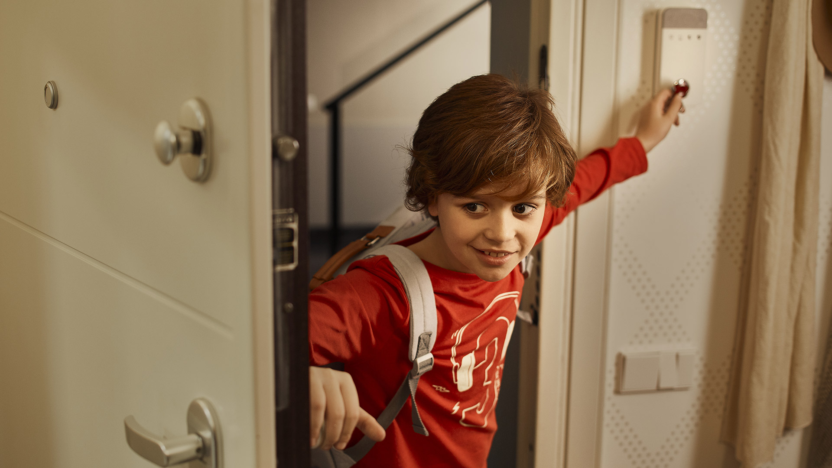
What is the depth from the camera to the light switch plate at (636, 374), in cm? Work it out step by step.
Opposite edges: (639, 352), (639, 391)
Actual span across the view: about 9.6 cm
Span in pixels = 391 - 352 = 39 px
Focal length: about 550 px
Distance = focal length * actual span / span in pixels = 550 * 9.6 / 39 = 135.4 cm
